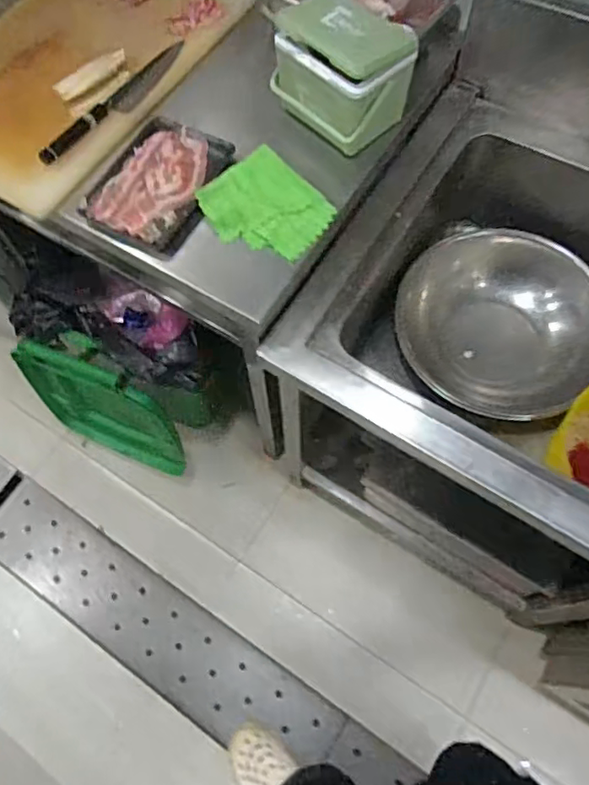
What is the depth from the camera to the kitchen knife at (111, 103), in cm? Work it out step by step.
Opposite edges: (41, 161), (182, 49)
True size parallel to the image plane ≈ 29.7 cm
Size in pixels = √((182 − 41)² + (161 − 49)²) = 180 px
Focal length ≈ 600 px
Distance = focal length × true size ÷ size in pixels = 600 × 29.7 ÷ 180 = 99.0 cm
